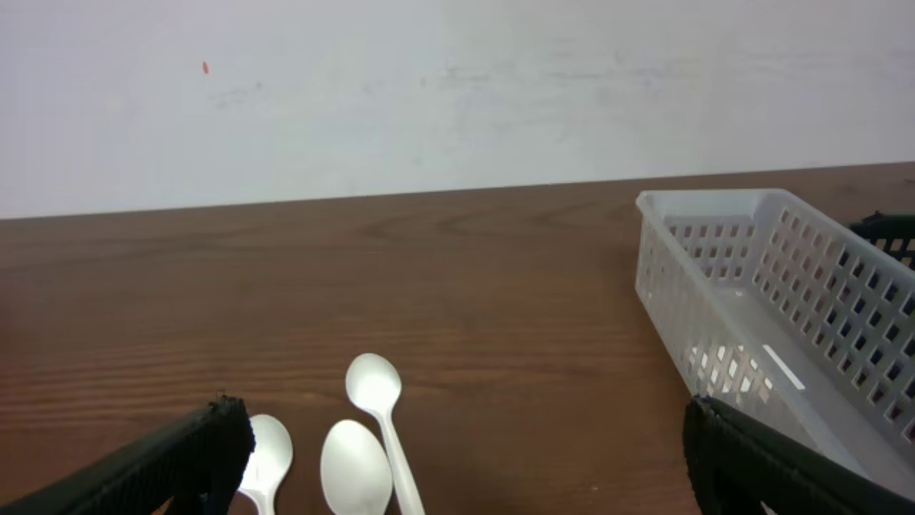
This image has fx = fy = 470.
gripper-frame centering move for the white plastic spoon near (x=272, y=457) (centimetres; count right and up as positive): -11, -15
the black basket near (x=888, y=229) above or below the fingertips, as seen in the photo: above
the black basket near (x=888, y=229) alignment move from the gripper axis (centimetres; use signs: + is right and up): +32, -6
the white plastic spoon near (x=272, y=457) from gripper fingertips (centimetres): 23
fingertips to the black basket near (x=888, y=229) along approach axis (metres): 0.25
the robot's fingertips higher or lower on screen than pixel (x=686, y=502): higher
